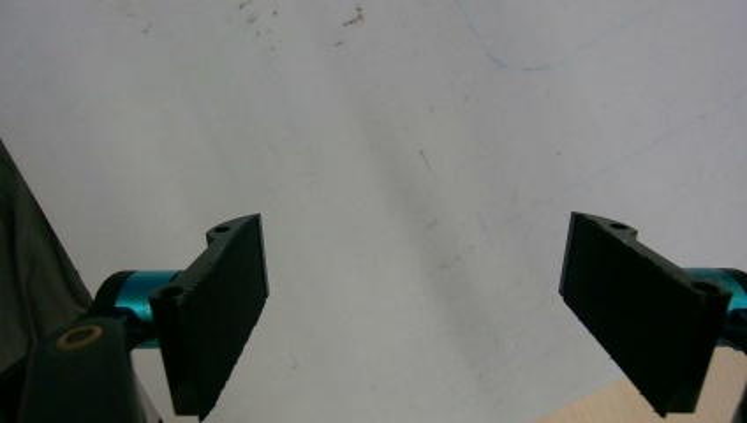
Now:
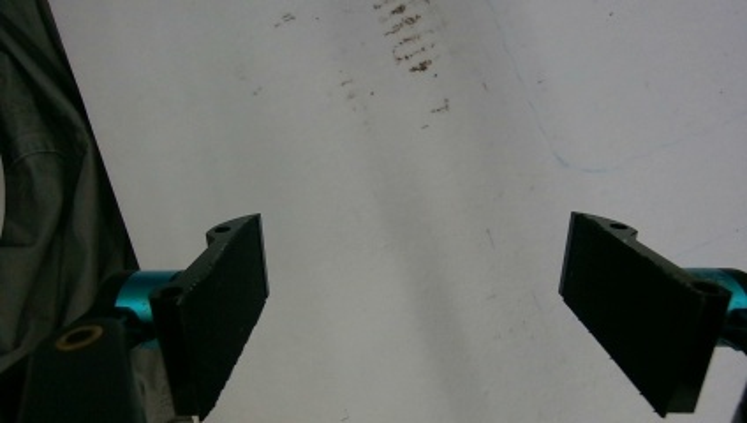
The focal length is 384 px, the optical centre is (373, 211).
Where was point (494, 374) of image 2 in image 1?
[444, 305]
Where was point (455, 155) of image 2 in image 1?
[376, 72]
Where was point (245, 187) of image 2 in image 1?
[153, 139]
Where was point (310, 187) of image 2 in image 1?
[222, 129]
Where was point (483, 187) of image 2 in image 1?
[411, 104]
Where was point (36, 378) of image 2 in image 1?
on the gripper
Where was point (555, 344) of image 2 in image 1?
[507, 266]
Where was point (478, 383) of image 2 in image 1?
[428, 316]
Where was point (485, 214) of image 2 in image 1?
[416, 134]
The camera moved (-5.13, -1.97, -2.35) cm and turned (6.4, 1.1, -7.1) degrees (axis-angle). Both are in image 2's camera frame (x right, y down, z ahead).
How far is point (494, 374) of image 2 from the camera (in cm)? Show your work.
Same point in image 1: (444, 305)
Lens distortion: small
Without the rotation = (444, 305) rotated by (-6.4, -1.1, 7.1) degrees = (424, 359)
Disparity in x = 424 - 494 = -70 px
Pixels from centre = 424 - 373 = 51 px
Depth = (focal length * move right - pixels from centre * move ahead) / disparity = (384 * (-5.13) - 51 * (-2.35)) / (-70) = (-1969.92 - (-119.85)) / (-70) = -1850.07 / (-70) = 26.4 cm
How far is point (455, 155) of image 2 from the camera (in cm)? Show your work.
Same point in image 1: (376, 72)
Lens distortion: small
Without the rotation = (376, 72) rotated by (-6.4, -1.1, 7.1) degrees = (383, 120)
Disparity in x = 383 - 455 = -72 px
Pixels from centre = 383 - 373 = 10 px
Depth = (focal length * move right - pixels from centre * move ahead) / disparity = (384 * (-5.13) - 10 * (-2.35)) / (-72) = (-1969.92 - (-23.5)) / (-72) = -1946.42 / (-72) = 27.0 cm
